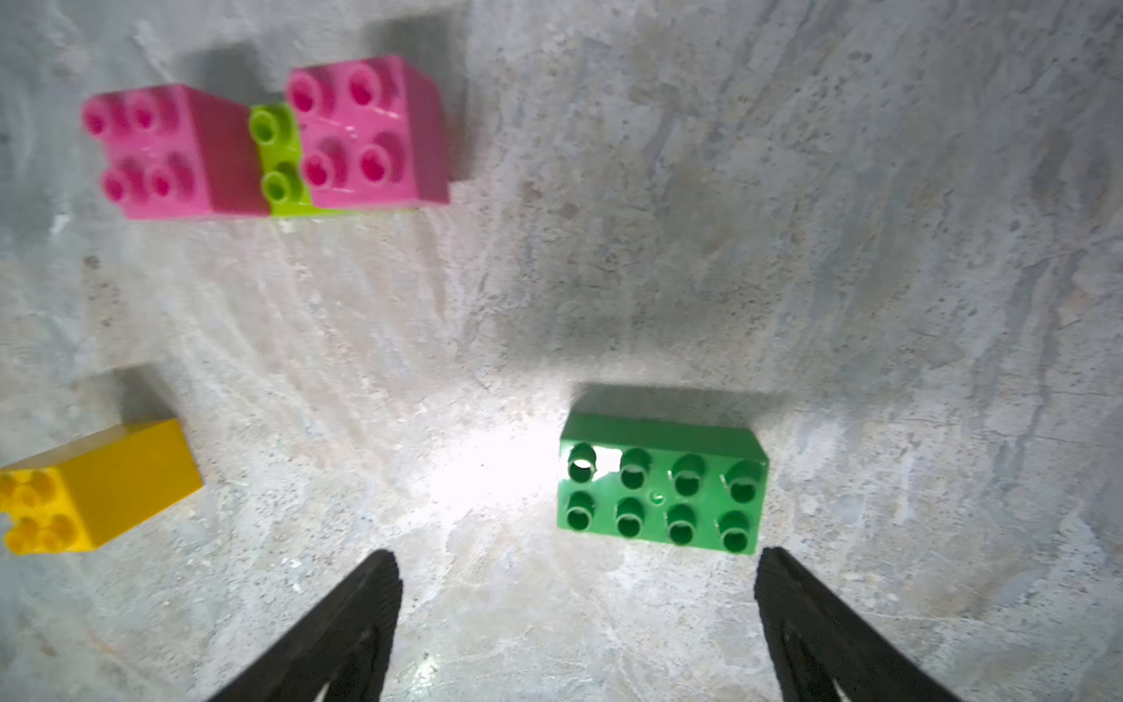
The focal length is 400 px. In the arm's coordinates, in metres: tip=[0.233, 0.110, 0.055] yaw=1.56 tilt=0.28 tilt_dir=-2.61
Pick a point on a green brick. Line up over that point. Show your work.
Green brick: pixel (668, 484)
Spot straight below the gripper: (588, 491)
Error right in the picture ≈ 0.025 m
Error up in the picture ≈ 0.004 m
Picture right, in the arm's axes = (cos(yaw), sin(yaw)) = (cos(1.56), sin(1.56)) = (0.011, 1.000)
Picture up, in the arm's axes = (-sin(yaw), cos(yaw)) = (-1.000, 0.011)
Move = error right × picture right + error up × picture up = 0.025 × (0.011, 1.000) + 0.004 × (-1.000, 0.011) = (-0.004, 0.025) m
Target = tip + move = (0.233, 0.110) + (-0.004, 0.025) = (0.229, 0.135) m
Distance to move = √((-0.004)² + 0.025²) = 0.025 m
Already lined up (within 0.02 m)? 0.025 ≥ 0.02, so no
